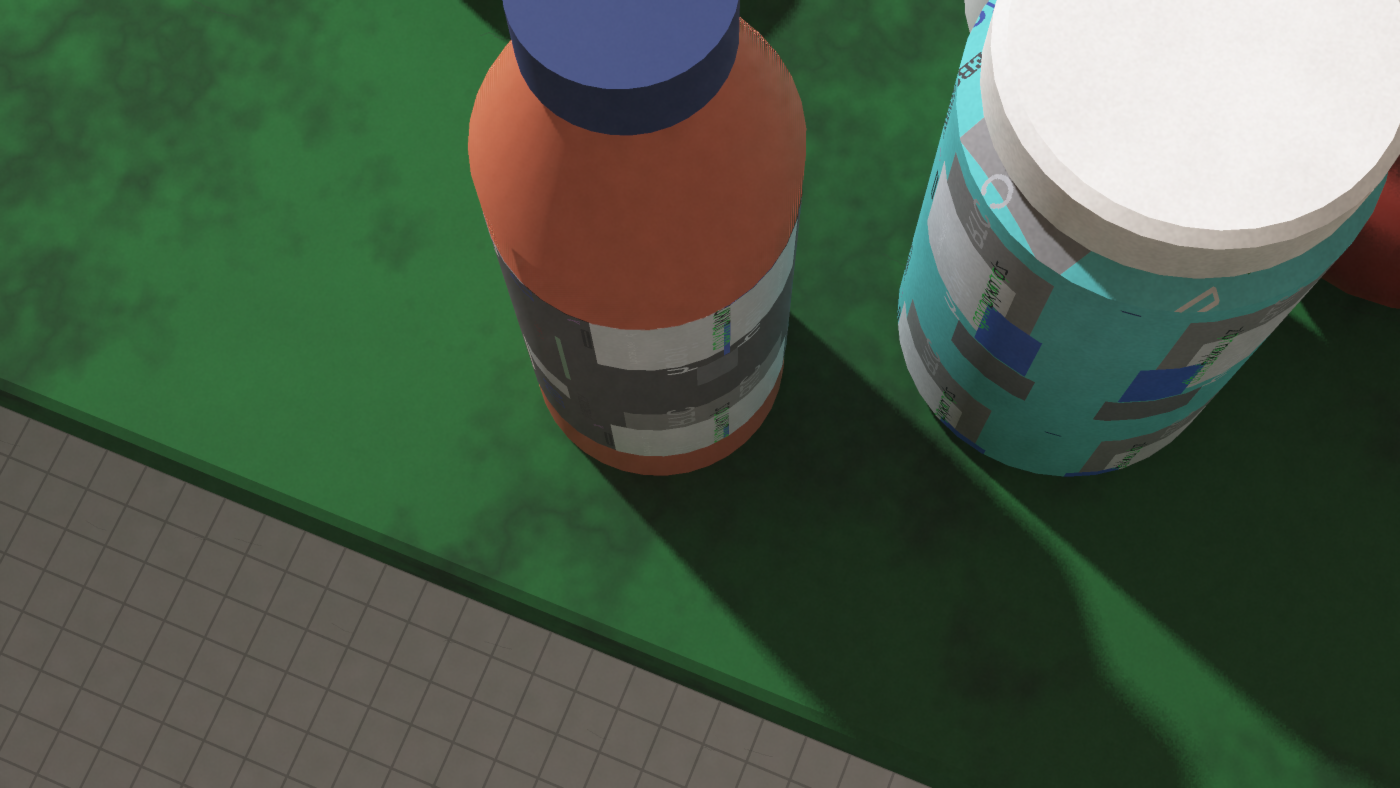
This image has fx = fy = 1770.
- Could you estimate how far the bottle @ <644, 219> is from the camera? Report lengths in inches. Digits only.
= 9.7
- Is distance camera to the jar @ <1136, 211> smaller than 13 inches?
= yes
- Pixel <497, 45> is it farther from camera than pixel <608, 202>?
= yes
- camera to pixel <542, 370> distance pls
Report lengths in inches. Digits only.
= 12.7
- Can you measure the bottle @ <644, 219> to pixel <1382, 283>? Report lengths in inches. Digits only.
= 6.3
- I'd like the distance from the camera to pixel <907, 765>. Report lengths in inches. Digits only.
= 13.6
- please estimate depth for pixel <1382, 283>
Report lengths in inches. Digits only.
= 13.0
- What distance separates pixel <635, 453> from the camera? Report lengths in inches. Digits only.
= 13.4
